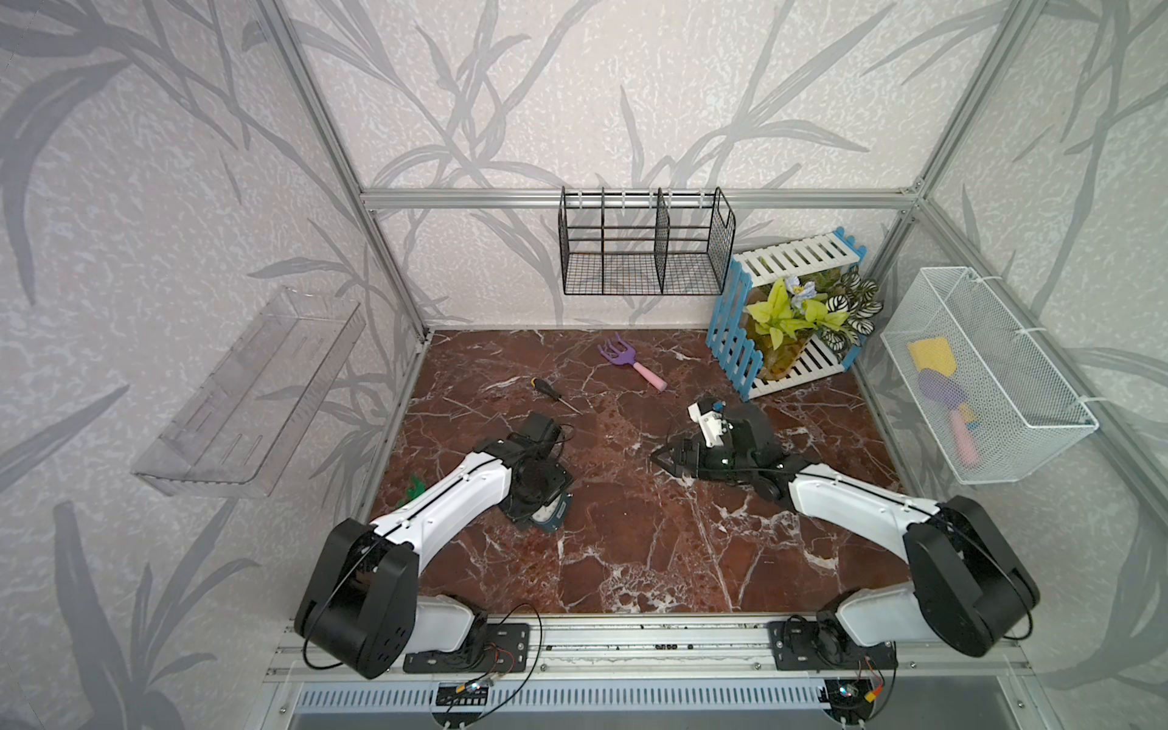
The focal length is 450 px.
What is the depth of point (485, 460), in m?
0.588
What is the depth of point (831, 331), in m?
0.873
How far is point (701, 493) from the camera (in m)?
0.932
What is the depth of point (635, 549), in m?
0.861
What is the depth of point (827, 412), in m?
1.061
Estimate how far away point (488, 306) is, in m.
1.219
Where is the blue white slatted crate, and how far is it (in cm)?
(732, 335), 105.3 cm
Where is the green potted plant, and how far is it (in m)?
(833, 308), 0.899 m
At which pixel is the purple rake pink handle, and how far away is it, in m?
(623, 353), 1.181 m
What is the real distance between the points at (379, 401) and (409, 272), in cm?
32.6
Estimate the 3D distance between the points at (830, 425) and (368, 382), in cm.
107.3
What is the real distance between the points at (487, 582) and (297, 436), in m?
0.411
